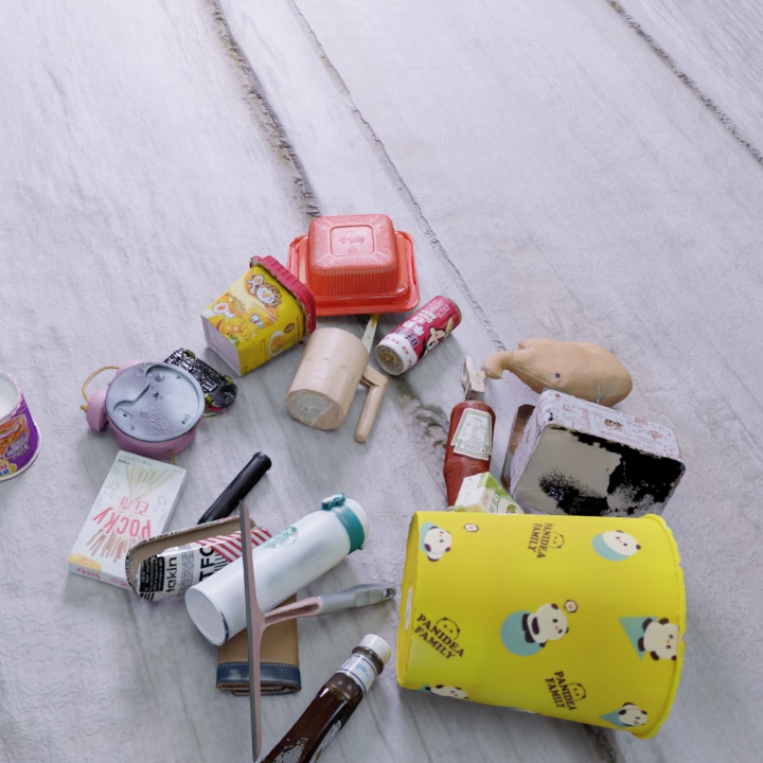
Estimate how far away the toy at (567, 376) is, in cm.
126.7
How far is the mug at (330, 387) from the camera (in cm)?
124.5
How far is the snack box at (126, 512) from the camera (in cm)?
110.7
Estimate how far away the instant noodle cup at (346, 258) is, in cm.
136.6
